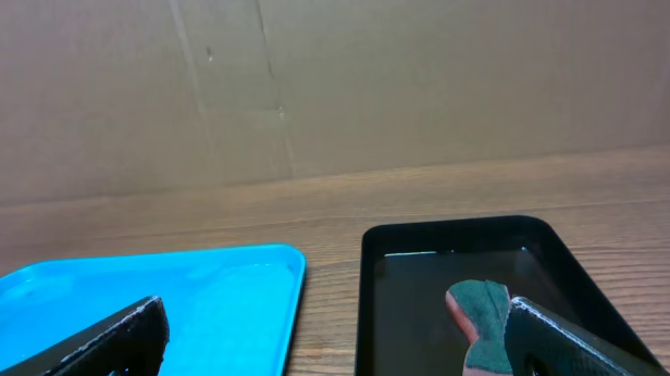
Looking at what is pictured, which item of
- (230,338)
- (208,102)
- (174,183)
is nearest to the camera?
(230,338)

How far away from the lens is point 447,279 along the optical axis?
358mm

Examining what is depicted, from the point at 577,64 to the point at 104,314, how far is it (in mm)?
722

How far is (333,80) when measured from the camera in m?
0.577

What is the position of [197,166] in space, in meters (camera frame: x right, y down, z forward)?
(-0.262, -0.040, 0.670)

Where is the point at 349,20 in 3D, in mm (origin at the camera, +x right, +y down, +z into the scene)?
(22, -256, 535)

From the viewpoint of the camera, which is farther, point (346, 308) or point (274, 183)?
point (274, 183)

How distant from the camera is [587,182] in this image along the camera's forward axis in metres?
0.502

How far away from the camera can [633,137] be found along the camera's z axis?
1.885 feet

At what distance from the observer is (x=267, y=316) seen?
0.353 meters

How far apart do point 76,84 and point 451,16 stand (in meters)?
0.647

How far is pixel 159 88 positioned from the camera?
24.01 inches

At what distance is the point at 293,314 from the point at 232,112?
404 mm

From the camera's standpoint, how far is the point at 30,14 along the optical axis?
576 millimetres

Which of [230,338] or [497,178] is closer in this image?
[230,338]

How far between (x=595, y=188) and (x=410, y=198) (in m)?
0.251

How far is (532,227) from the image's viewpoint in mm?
369
